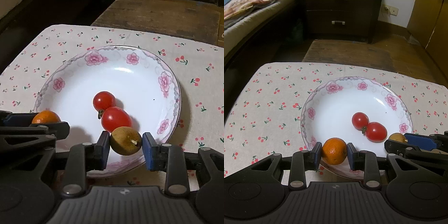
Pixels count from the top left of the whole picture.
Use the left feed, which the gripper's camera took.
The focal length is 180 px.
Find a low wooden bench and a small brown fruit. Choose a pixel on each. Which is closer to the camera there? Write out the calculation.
Low wooden bench: at (159, 16), depth ≈ 36.5 cm
Small brown fruit: at (126, 140), depth ≈ 13.9 cm
Comparison: 13.9 < 36.5
Closer: small brown fruit
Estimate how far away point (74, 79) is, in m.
0.262
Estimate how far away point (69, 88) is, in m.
0.257
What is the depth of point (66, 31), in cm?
37.0
